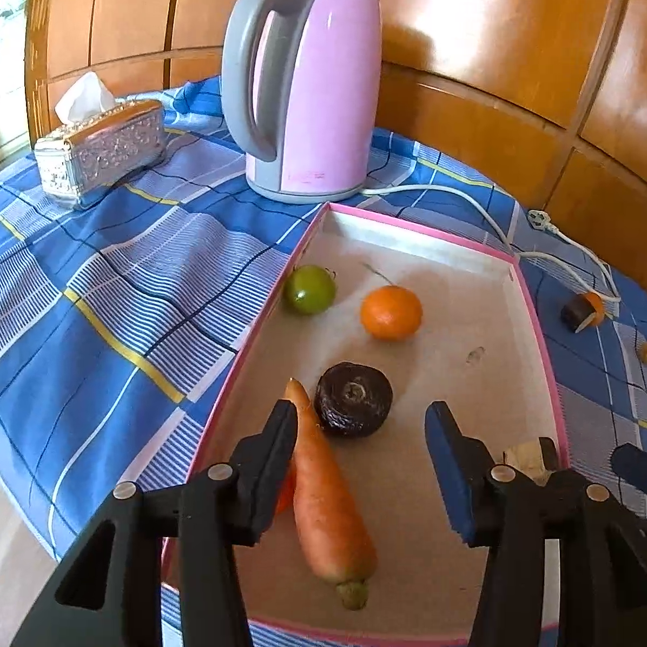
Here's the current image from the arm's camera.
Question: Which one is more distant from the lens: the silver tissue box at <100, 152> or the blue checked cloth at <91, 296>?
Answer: The silver tissue box

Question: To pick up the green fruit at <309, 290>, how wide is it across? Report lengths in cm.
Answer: 3.4 cm

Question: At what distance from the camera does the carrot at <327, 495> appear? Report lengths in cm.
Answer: 12.5 cm

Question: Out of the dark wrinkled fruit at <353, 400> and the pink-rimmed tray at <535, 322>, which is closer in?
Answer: The dark wrinkled fruit

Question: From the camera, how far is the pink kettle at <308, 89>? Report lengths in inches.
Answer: 9.5 in

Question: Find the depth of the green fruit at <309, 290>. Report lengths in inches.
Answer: 8.2 in

